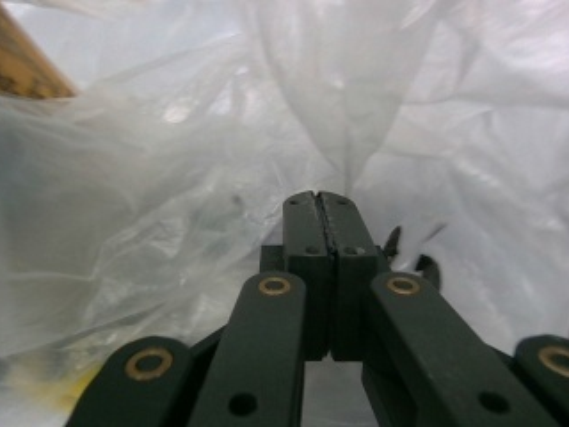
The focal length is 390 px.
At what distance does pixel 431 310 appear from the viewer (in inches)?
2.59

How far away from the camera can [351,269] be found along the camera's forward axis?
0.260 feet

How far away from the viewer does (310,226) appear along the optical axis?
9.3cm

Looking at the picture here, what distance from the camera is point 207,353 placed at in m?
0.06

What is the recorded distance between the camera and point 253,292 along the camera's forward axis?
0.07 metres

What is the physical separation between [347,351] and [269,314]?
2.4 centimetres

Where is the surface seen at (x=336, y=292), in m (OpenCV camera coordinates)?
(0.011, 0.016, 0.079)

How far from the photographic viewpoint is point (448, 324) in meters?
0.06

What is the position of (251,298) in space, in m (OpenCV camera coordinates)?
(-0.006, 0.015, 0.069)

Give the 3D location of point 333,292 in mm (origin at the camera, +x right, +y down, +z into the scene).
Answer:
(10, 17, 81)

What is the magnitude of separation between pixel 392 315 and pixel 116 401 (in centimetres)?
4.3

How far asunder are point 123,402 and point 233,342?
16 mm

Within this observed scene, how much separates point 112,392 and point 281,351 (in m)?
0.02

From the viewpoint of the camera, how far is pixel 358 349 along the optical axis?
79mm

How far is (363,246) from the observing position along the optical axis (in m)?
0.08

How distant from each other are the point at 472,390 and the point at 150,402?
4.2 centimetres

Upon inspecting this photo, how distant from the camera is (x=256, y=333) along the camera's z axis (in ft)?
0.20
